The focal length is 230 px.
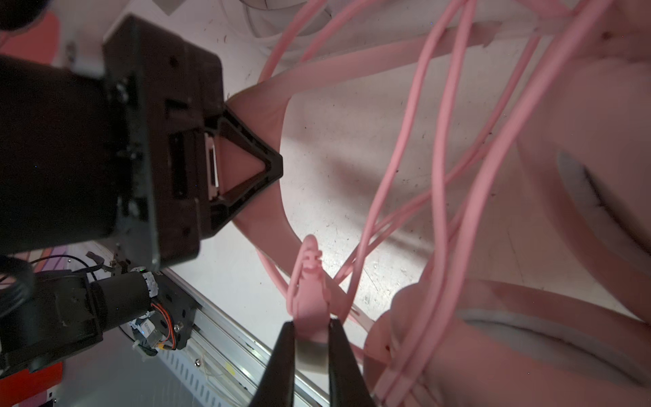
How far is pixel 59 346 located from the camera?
23.5 centimetres

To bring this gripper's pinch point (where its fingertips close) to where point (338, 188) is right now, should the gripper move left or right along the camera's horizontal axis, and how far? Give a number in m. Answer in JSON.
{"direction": "right", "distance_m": 0.024}

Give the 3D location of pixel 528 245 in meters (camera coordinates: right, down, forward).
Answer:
(0.143, 0.027, 0.151)

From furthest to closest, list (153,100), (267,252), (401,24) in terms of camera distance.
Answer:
(401,24), (267,252), (153,100)

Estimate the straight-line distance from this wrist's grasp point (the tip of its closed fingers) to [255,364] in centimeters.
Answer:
21.8

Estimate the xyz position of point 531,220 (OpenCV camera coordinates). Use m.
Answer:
(0.144, 0.011, 0.150)

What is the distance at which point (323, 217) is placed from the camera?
218 millimetres

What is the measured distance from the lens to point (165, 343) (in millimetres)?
320

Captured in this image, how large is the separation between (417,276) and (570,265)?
89 mm

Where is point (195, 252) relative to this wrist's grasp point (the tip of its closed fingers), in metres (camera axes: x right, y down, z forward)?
(-0.036, -0.035, -0.021)

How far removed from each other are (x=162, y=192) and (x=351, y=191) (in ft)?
0.525

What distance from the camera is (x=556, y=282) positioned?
0.477ft

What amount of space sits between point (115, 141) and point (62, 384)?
31.40 inches

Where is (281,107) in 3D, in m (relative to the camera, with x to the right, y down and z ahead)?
(-0.020, -0.056, 0.144)

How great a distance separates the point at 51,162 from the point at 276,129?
108mm

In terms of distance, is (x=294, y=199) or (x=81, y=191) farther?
(x=294, y=199)

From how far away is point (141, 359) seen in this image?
36.6 centimetres

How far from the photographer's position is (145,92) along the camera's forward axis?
61 mm

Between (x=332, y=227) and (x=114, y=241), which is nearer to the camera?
(x=114, y=241)

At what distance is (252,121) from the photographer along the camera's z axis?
13.5 centimetres

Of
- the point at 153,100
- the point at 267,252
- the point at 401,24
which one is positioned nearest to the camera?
the point at 153,100

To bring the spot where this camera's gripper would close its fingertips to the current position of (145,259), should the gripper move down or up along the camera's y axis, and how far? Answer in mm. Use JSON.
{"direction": "up", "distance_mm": 34}

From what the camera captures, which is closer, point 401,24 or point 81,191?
point 81,191

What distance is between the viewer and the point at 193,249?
7.2 centimetres

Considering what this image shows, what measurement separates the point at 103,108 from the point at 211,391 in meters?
0.344

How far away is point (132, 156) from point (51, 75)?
3.1 cm

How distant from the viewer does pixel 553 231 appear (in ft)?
0.476
